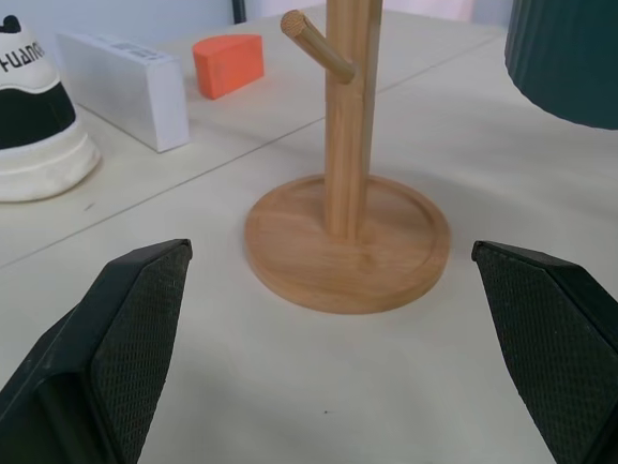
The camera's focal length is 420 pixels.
Calculate the distance from the spot at [363, 148] to the spot at [347, 269]. Use centimeters. Answer in JSON.
Answer: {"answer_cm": 6.7}
Judging by depth only, is the spot at [345, 79] nearer to the viewer than the spot at [394, 207]? Answer in JSON.
Answer: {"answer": true}
Estimate depth: the spot at [363, 148]. Use centimeters. Answer in JSON.
Answer: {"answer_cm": 21.9}
If you stretched a string from the spot at [345, 79] straight to the spot at [108, 194], how long would it be? Use centimeters. Answer in JSON.
Answer: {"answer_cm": 21.1}
